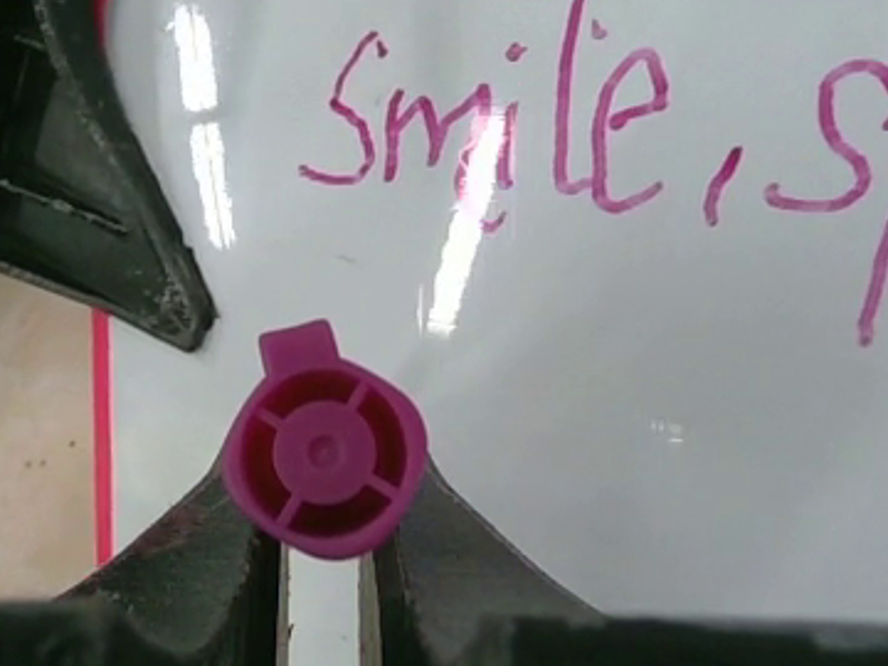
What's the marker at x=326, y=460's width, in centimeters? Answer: Approximately 1.7cm.
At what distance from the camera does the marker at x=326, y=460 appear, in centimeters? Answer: Around 8.7cm.
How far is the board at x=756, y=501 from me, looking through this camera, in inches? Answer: The board at x=756, y=501 sits about 8.2in away.
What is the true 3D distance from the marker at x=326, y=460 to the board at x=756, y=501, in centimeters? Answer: The distance is about 15.3cm.
